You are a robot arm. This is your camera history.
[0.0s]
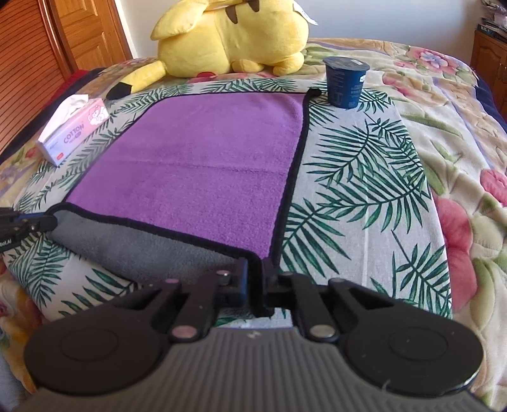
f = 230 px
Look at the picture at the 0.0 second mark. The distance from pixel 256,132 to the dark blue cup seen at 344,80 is 5.8 in.
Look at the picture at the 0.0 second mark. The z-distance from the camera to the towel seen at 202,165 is 9.8 in.
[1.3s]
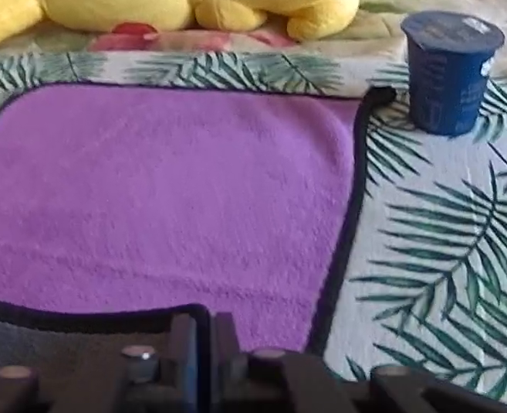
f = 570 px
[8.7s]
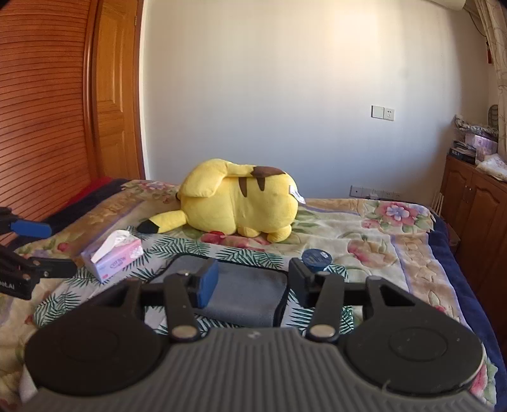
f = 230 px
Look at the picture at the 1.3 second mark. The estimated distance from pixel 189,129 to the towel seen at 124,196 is 3.0 in.
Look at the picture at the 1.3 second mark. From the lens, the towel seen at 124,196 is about 12.9 in away.
